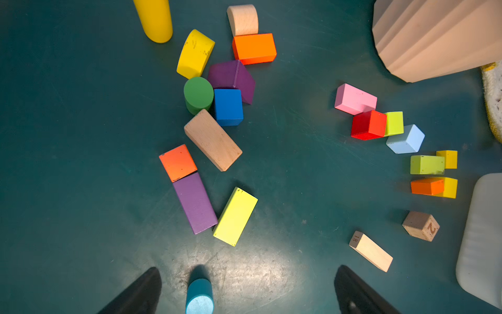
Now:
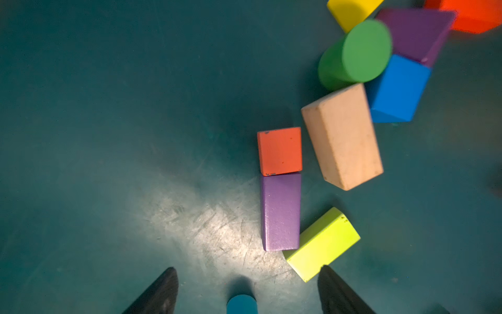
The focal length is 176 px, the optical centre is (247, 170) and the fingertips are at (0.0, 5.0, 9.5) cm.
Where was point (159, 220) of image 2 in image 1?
[110, 246]
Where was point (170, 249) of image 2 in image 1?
[126, 265]
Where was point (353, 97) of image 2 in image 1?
[203, 117]
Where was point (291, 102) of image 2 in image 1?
[177, 131]
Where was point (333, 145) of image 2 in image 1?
[203, 147]
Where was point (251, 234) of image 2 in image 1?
[184, 229]
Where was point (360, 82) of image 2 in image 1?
[202, 108]
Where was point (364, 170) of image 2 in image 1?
[230, 154]
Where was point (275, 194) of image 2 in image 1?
[185, 191]
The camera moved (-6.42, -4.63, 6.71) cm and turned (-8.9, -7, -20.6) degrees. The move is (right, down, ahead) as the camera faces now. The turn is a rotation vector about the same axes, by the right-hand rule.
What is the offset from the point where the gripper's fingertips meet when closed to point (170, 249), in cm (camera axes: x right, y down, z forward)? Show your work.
In image 1: (126, 265)
Lens distortion: small
Corrected for the turn = (126, 265) rotated by (8.9, 7, 20.6) degrees = (142, 189)
Disparity in y = 189 - 249 = -60 px
Pixels from centre = 189 - 170 = 19 px
Depth = (focal length · move down - pixels from centre · move ahead) / disparity = (176 · (-4.63) - 19 · 6.71) / (-60) = (-814.88 - 127.49) / (-60) = -942.37 / (-60) = 15.7 cm
Right of the camera ≈ -6.9 cm
Down from the camera ≈ 6.6 cm
Offset = (right, down, depth) - fingertips = (-6.9, 6.6, 15.7) - (0.0, 5.0, 9.5) = (-6.9, 1.6, 6.2) cm
Would closing now pinch that exact spot? no
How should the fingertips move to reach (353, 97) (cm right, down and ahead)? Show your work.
In image 1: (203, 117)
Lens distortion: small
Corrected for the turn = (203, 117) rotated by (8.9, 7, 20.6) degrees = (250, 78)
Disparity in x = 250 - 353 = -103 px
Pixels from centre = 250 - 247 = 3 px
Depth = (focal length · move right - pixels from centre · move ahead) / disparity = (176 · (-6.42) - 3 · 6.71) / (-103) = (-1129.92 - 20.13) / (-103) = -1150.05 / (-103) = 11.2 cm
Right of the camera ≈ 6.8 cm
Down from the camera ≈ -4.4 cm
Offset = (right, down, depth) - fingertips = (6.8, -4.4, 11.2) - (0.0, 5.0, 9.5) = (6.8, -9.4, 1.7) cm
Would closing now pinch that exact spot? no
